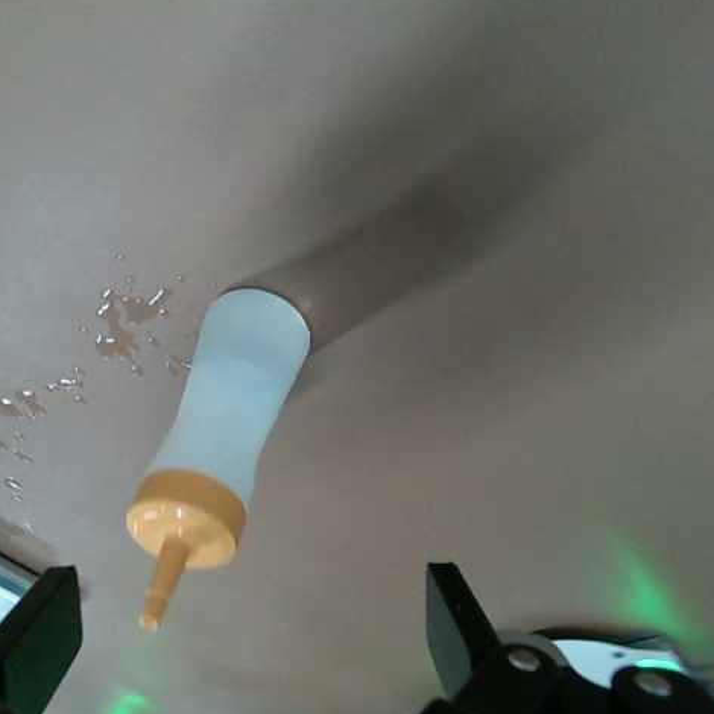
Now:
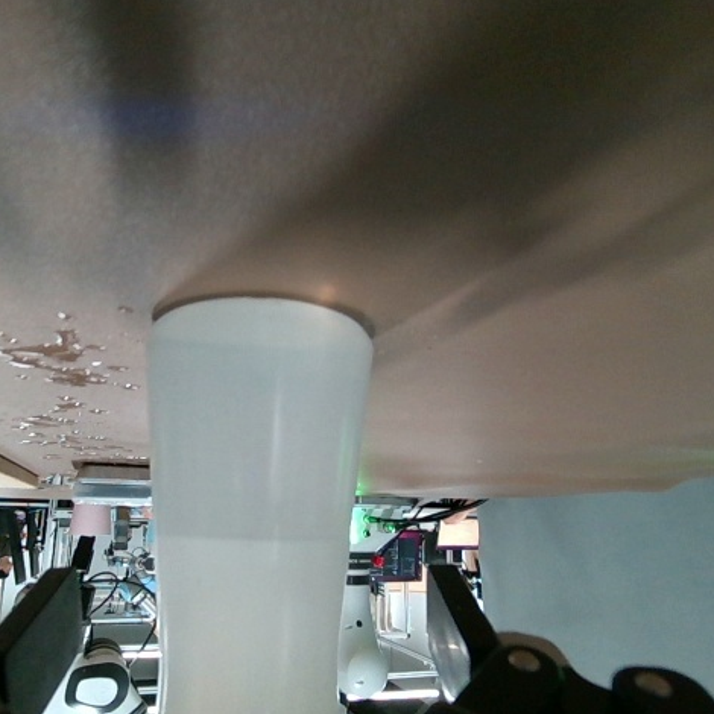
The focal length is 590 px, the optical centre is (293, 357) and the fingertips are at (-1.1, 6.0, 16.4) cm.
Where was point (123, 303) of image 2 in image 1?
[218, 277]
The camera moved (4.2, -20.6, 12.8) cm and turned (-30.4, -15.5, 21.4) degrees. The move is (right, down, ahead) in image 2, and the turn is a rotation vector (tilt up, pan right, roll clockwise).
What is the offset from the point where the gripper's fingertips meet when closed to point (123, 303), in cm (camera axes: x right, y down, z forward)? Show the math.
In image 1: (218, 277)
Lens distortion: small
Corrected for the turn = (218, 277) rotated by (30.4, 15.5, -21.4) degrees = (281, -85)
Parallax in y = -85 - 303 = -388 px
Pixels from centre = -85 - 357 = -442 px
Depth = (focal length * move down - pixels from centre * move ahead) / parallax = (590 * (-20.6) - (-442) * 12.8) / (-388) = (-12154 - (-5657.6)) / (-388) = -6496.4 / (-388) = 16.7 cm
Right of the camera = (x - centre x) * depth / focal length = (123 - 293) * 16.7 / 590 = -4.8 cm
Down from the camera = (y - centre y) * depth / focal length = (303 - 357) * 16.7 / 590 = -1.5 cm
Offset = (right, down, depth) - fingertips = (-4.8, -1.5, 16.7) - (-1.1, 6.0, 16.4) = (-3.7, -7.5, 0.3) cm
Between the fingers? no
